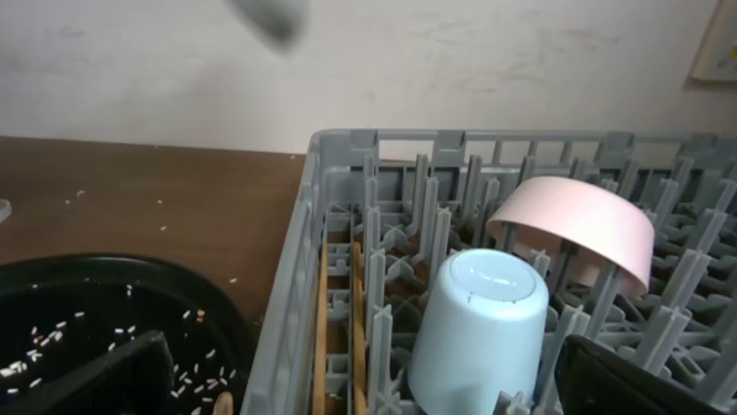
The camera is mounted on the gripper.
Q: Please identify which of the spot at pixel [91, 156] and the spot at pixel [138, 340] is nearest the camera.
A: The spot at pixel [138, 340]
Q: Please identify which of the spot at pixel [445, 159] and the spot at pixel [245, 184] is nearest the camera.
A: The spot at pixel [445, 159]
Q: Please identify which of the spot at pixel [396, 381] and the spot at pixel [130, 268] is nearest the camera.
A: The spot at pixel [396, 381]
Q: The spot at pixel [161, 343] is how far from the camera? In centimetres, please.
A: Approx. 9.0 centimeters
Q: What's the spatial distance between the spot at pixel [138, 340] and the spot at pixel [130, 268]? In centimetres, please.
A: Approx. 33.6 centimeters
